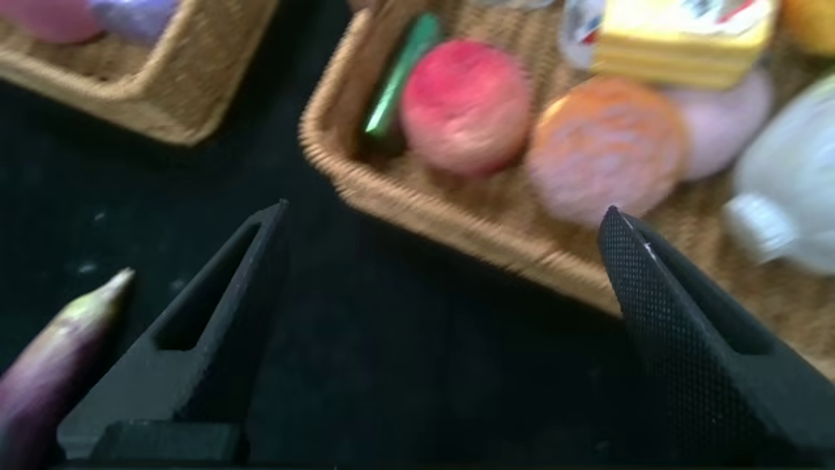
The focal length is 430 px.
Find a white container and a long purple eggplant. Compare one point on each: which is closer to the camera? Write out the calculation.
White container: pixel (780, 208), depth ≈ 19.6 cm
Long purple eggplant: pixel (39, 383), depth ≈ 23.8 cm
Depths: 19.6 < 23.8
Closer to the camera: white container
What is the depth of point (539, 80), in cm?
27.1
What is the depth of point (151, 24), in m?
0.25
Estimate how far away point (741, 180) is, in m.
0.21
